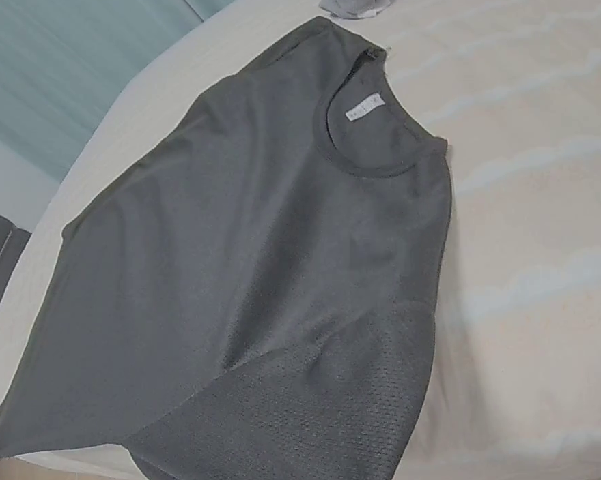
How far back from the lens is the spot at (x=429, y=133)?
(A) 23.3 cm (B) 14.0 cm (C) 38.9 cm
A
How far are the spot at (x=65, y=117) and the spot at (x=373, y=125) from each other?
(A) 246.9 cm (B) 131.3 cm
A
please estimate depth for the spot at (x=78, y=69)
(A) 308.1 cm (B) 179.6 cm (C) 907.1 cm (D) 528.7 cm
B
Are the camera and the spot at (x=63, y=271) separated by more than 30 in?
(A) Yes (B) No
B
